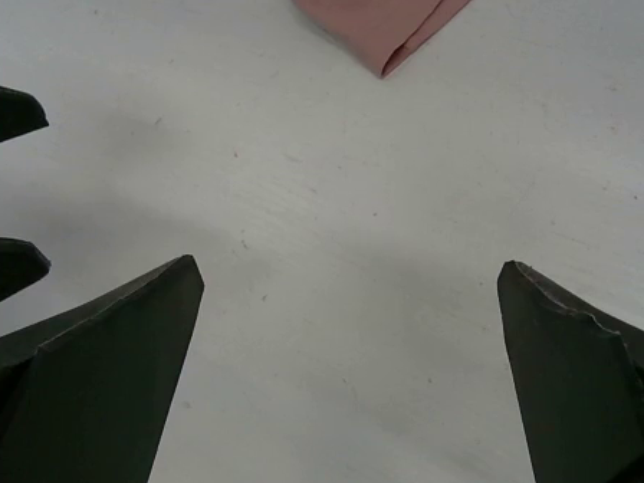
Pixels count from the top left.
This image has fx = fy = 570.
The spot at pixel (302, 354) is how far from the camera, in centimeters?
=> 28.1 centimeters
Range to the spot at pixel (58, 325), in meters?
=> 0.103 meters
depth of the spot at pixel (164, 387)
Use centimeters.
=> 13.1 centimeters
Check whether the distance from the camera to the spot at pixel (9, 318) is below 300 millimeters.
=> nope
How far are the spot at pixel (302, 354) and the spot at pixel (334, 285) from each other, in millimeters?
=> 37 millimeters
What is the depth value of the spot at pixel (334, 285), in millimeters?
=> 286 millimeters
